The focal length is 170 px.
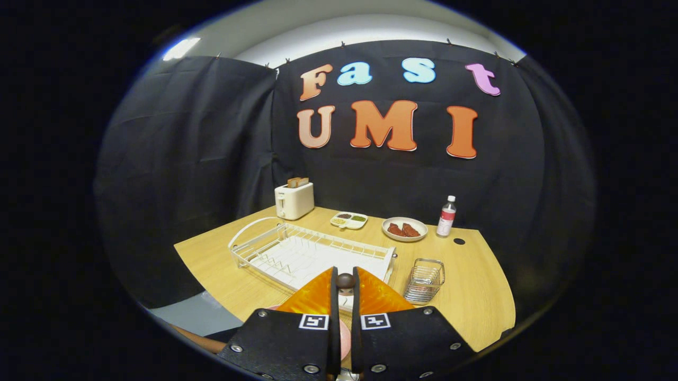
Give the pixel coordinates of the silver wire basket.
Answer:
[424, 280]

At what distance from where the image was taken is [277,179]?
113.3 cm

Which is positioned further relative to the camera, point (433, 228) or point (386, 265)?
point (433, 228)

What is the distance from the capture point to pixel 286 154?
1.089 m

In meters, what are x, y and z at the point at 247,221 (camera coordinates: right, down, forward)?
(-0.431, 0.124, 0.676)

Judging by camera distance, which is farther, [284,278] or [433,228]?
[433,228]

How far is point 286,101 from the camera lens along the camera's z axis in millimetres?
993

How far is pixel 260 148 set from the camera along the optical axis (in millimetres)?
1033

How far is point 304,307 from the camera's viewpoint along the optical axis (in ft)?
0.241

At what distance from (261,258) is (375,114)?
862mm

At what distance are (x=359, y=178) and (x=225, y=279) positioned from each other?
2.594 ft

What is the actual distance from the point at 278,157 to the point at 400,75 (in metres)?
0.968

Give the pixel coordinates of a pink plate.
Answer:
(344,338)

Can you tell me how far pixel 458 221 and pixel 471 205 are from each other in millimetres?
110

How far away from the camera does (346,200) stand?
97.7cm

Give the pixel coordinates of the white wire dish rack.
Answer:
(296, 253)

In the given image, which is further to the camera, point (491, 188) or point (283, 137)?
point (283, 137)

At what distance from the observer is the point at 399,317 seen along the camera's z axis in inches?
2.25

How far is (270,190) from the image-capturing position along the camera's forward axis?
3.645 ft

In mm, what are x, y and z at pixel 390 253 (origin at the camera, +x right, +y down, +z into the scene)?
(94, 133, 332)
